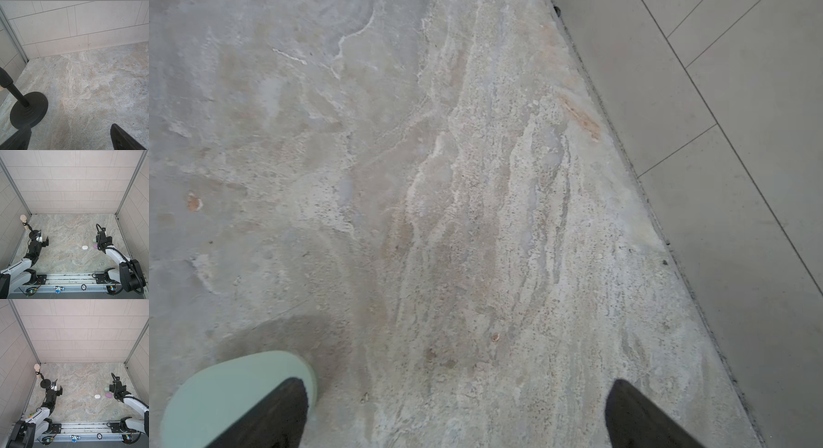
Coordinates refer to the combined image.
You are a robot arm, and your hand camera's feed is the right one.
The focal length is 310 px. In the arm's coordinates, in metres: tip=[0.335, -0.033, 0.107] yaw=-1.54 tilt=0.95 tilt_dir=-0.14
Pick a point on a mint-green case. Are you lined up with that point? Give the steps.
Mint-green case: at (225, 400)
Going straight down, the gripper lands at: (412, 387)
Offset right in the image ~ -0.092 m
Offset up in the image ~ -0.005 m
Image right, in the arm's axes = (cos(yaw), sin(yaw)) = (cos(-1.54), sin(-1.54)) = (0.031, -1.000)
Image up, in the arm's axes = (-sin(yaw), cos(yaw)) = (1.000, 0.031)
Move = offset right * image right + offset up * image up = -0.092 * (0.031, -1.000) + (-0.005) * (1.000, 0.031) = (-0.008, 0.092) m
Target = tip + move = (0.335, -0.033) + (-0.008, 0.092) = (0.327, 0.059) m
Distance to move = sqrt((-0.008)**2 + 0.092**2) = 0.092 m
Lined up (within 0.02 m)? 0.092 >= 0.02, so no
